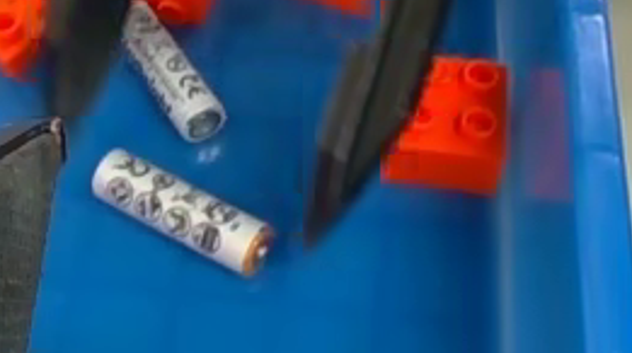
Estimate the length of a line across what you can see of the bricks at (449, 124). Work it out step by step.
Actual size ~ 3.5 cm
Edges: (440, 190), (459, 56)
Size in the image = sqrt((459 - 440)**2 + (190 - 56)**2) = 135 px
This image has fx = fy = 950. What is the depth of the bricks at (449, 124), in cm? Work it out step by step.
Depth = focal length * actual size / size in the image = 950 * 3.5 / 135 = 24.6 cm
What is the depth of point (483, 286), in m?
0.227
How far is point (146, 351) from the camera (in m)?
0.219
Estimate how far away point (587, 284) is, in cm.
16.9
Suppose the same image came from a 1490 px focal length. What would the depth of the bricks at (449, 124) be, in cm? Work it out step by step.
Depth = focal length * actual size / size in the image = 1490 * 3.5 / 135 = 38.6 cm
